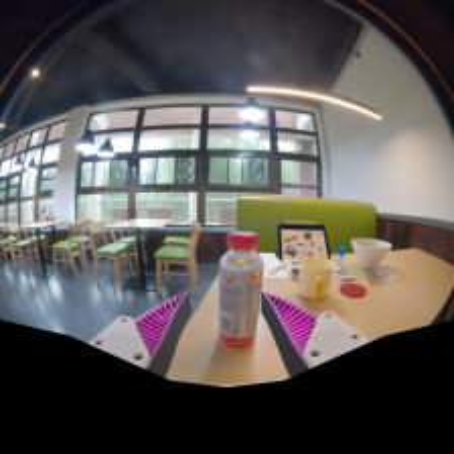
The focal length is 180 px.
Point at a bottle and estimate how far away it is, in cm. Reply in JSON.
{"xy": [240, 290], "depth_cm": 22.0}
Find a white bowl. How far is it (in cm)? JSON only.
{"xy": [369, 254], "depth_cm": 48.1}
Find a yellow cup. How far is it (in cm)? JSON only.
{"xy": [315, 278], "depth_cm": 36.8}
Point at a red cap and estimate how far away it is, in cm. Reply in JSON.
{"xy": [242, 242], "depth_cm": 22.8}
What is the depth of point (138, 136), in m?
2.770
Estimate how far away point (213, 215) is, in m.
3.180
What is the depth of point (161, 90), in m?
2.420
